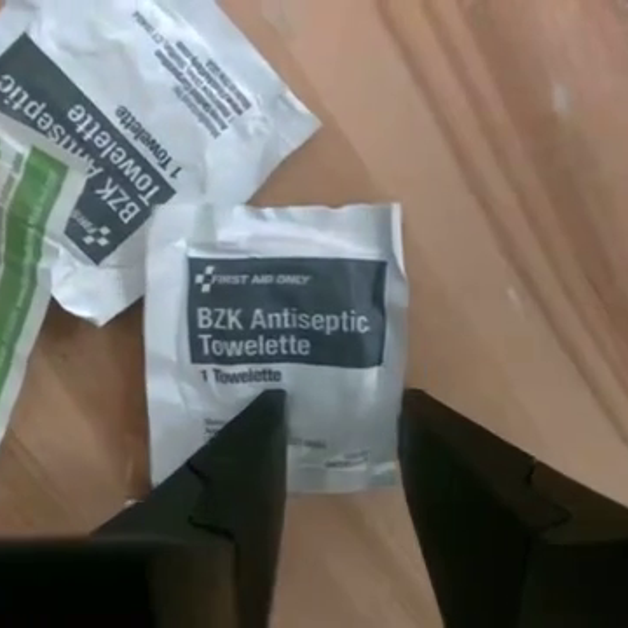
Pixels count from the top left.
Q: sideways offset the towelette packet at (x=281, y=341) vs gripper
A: left by 1.3 cm
